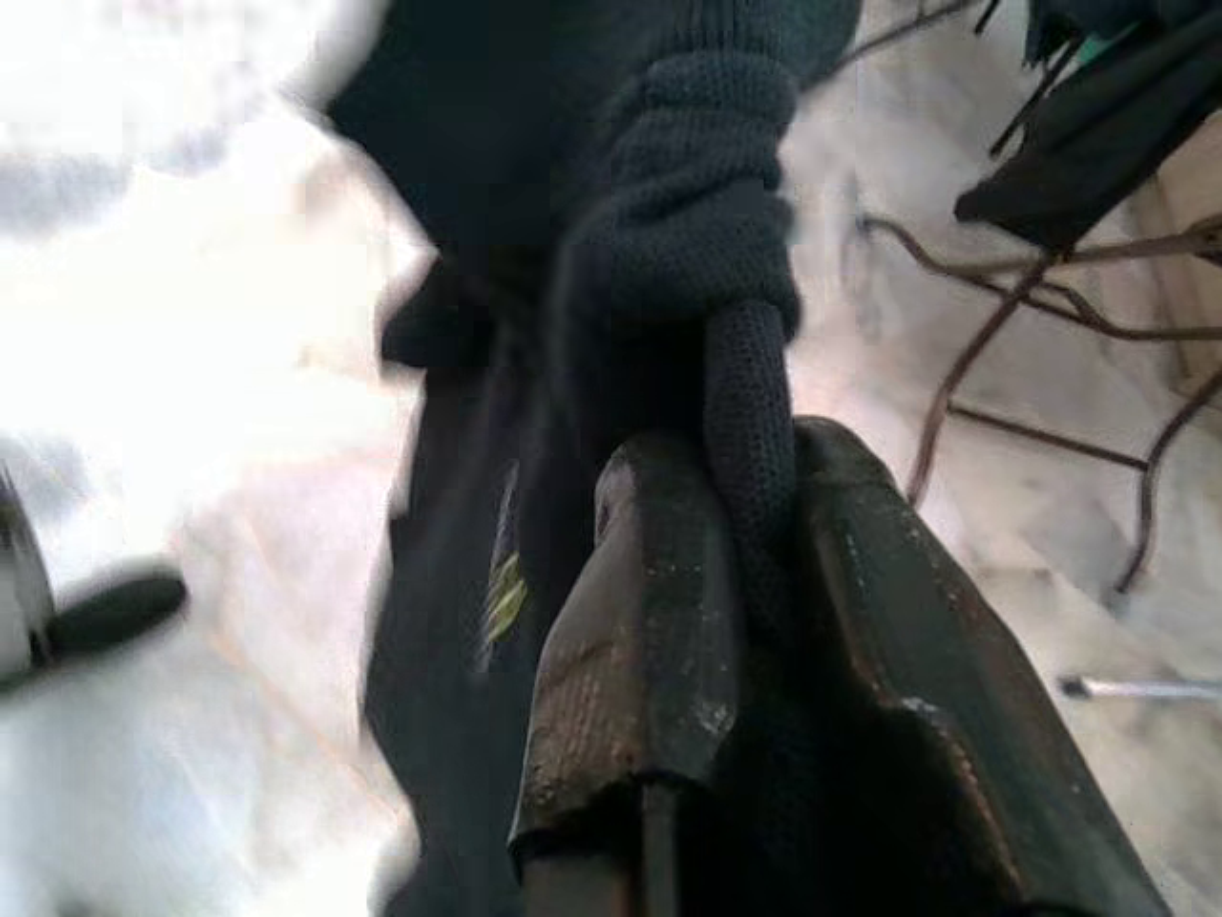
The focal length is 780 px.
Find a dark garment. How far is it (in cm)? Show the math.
Location: (1100, 134)
Edges: (1062, 86), (1151, 175)
Span in pixels = √((1151 - 1062)² + (175 - 86)²) = 126 px
Physical span ≈ 9.5 cm
Depth = focal length × physical span / span in pixels = 780 × 9.5 / 126 = 58.8 cm
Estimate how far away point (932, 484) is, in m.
1.062
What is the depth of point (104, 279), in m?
0.777
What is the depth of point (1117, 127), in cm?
55.3
